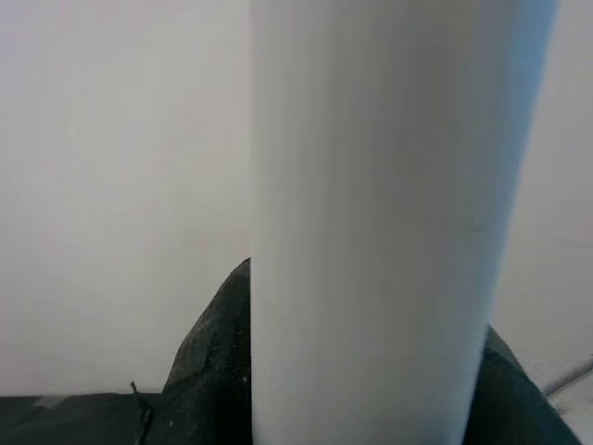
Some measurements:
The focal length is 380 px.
[INFO] nearer item, the spot at 371,122 vs the spot at 231,295: the spot at 371,122
[INFO] depth to the leg at 389,232: 5.4 centimeters
[INFO] the spot at 247,400 camera range: 6.0 centimeters
[INFO] the spot at 261,430 depth value: 6.3 centimeters
[INFO] direct distance the leg at 389,232–the spot at 244,327: 2.9 centimeters
[INFO] the spot at 371,122 distance from the spot at 374,69: 0.7 centimeters
[INFO] lens-to-spot at 244,327 distance: 6.4 centimeters
